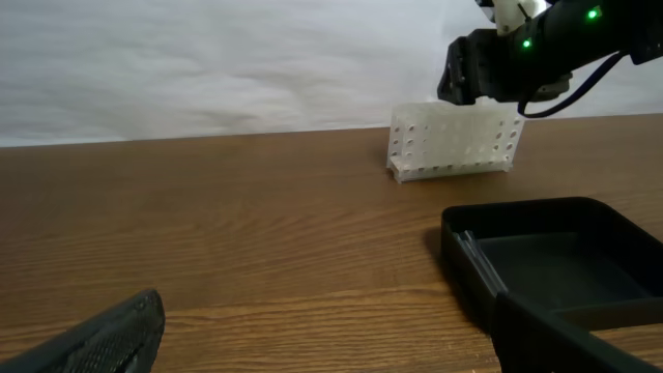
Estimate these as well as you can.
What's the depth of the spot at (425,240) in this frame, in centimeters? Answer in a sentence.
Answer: The spot at (425,240) sits about 37.3 cm away.
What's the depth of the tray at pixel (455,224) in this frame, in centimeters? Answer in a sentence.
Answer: The tray at pixel (455,224) sits about 35.8 cm away.
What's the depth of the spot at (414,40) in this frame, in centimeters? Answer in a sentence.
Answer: The spot at (414,40) sits about 56.7 cm away.
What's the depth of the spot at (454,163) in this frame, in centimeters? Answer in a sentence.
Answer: The spot at (454,163) sits about 48.4 cm away.
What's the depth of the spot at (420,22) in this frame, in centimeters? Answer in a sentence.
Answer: The spot at (420,22) sits about 55.2 cm away.
